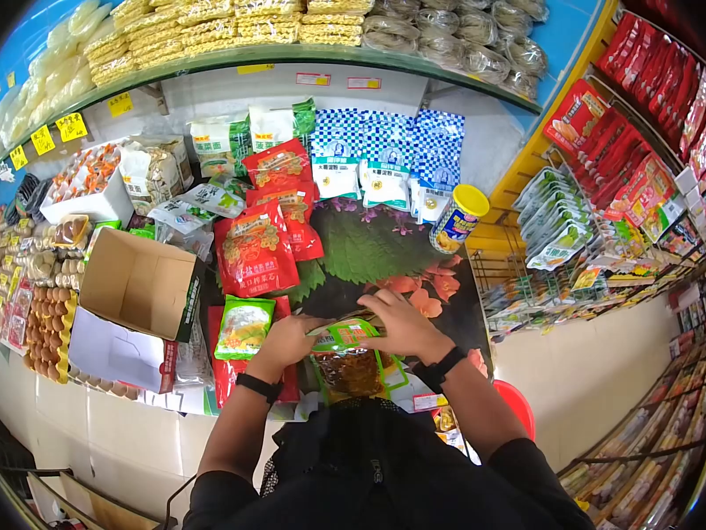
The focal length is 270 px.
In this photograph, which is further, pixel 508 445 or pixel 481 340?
pixel 481 340

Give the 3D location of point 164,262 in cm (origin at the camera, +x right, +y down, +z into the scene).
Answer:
(-44.4, -0.7, 52.9)

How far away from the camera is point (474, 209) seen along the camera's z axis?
617 mm

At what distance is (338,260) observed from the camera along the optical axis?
0.700 m

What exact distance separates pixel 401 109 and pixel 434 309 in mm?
609

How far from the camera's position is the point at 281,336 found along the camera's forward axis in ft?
1.455

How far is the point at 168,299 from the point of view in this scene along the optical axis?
0.509 metres

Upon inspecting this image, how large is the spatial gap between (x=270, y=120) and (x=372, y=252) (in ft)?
1.571

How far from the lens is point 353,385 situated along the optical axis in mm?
513

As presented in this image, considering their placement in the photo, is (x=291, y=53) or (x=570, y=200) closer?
(x=291, y=53)

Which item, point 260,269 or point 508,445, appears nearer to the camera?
point 508,445

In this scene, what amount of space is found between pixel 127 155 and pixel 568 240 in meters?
1.130

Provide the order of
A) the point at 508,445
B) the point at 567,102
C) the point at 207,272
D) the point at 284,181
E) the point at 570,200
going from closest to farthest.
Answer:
1. the point at 508,445
2. the point at 567,102
3. the point at 570,200
4. the point at 207,272
5. the point at 284,181

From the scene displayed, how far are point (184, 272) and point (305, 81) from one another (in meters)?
0.597

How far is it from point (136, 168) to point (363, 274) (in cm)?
71.3

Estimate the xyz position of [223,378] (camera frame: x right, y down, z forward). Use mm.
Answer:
(-271, 237, 484)

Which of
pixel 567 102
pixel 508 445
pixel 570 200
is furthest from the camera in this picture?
pixel 570 200

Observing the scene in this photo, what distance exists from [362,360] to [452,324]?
292 millimetres

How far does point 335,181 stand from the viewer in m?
0.772

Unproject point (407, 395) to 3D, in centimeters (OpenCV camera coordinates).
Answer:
(12.3, 29.4, 55.3)

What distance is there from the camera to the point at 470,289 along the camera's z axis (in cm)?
72.8

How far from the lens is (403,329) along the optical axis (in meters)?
0.438

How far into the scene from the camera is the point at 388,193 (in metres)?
0.804
